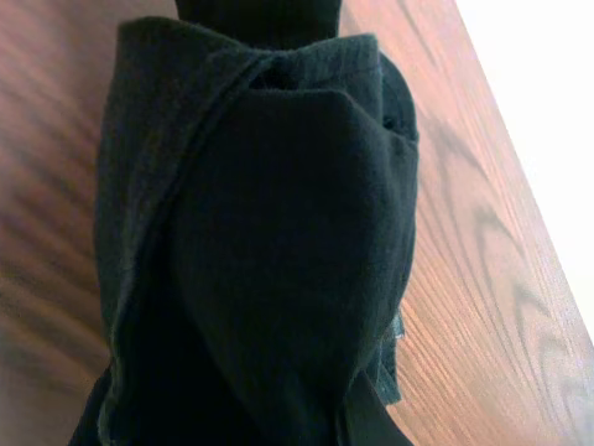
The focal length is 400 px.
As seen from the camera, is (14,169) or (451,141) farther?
(451,141)

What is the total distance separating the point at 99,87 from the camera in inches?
5.88

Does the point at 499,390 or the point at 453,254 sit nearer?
the point at 453,254

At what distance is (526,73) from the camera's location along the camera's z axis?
12.84 inches

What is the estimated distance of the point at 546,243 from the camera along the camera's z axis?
439mm

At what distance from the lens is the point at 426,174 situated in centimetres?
28.6

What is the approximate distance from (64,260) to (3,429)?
0.188 ft

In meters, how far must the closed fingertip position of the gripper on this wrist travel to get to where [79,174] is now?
0.106

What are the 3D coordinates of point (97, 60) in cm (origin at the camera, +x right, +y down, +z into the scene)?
(-7.4, -6.0, 14.9)

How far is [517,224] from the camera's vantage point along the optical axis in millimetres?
390

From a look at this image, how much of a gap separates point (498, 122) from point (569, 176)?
3.66 inches

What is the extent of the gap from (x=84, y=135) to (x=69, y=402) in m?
0.096

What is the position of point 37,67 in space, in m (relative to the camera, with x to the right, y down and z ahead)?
(-0.088, -0.053, 0.137)

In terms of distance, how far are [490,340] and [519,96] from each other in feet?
0.711

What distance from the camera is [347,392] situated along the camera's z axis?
68 mm

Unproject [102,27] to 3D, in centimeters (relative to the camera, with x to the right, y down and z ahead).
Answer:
(-7.3, -7.3, 14.9)

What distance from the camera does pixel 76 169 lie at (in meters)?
0.144

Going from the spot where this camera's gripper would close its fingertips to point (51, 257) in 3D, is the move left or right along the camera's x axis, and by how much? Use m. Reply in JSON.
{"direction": "left", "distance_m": 0.086}

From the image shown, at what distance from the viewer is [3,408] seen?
5.20 inches

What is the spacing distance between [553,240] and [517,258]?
0.097m

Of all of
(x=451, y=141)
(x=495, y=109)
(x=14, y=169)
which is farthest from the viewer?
(x=495, y=109)

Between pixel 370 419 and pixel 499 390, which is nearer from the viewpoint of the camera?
pixel 370 419

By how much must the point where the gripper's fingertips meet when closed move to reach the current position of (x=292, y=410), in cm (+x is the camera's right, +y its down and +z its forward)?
(-0.1, -0.1, -2.4)

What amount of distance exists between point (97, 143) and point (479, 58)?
31.4 cm

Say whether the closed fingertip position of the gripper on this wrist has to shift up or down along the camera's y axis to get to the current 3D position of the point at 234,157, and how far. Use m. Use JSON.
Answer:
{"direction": "up", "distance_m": 0.048}

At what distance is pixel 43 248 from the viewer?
13.9 centimetres

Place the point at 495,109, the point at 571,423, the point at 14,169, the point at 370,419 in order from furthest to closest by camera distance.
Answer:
the point at 571,423
the point at 495,109
the point at 14,169
the point at 370,419
